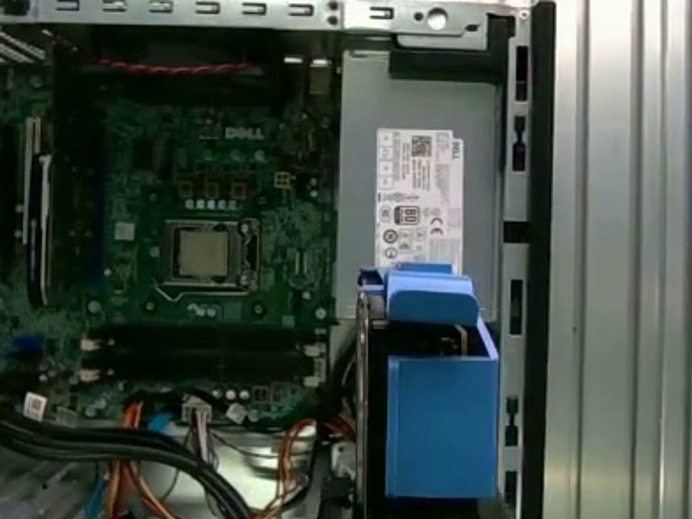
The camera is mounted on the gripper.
Camera distance of the grey power supply at column 414, row 196? Report lengths in inches. Round it. Number only. -> 13
Say whether the spot at column 390, row 182 sits closer to the lens than the spot at column 588, row 175 does. (Y/N) -> Y
In this picture, how far from the camera is the spot at column 287, row 481? Report lengths in inches. Round it. Number only. -> 17
Quick check: how far is the grey power supply at column 414, row 196 from the spot at column 552, row 37? Report lengths in inches. Round it. Number only. -> 4
Checking: how far is the spot at column 259, row 136 from my camera right now? Report lengths in inches. Round it. Number only. -> 19
Give the 3D distance separating the spot at column 259, row 136 and the spot at column 588, row 175. Report lengths in inches. Round it. Number only. -> 9
what is the distance from camera to the spot at column 344, row 407 minus the distance to the spot at column 552, row 37
Report lengths in inches. Round it. Number only. -> 6
dist the spot at column 390, row 182 to the spot at column 287, row 481? Report lengths in inches. Round it. Number only. -> 8
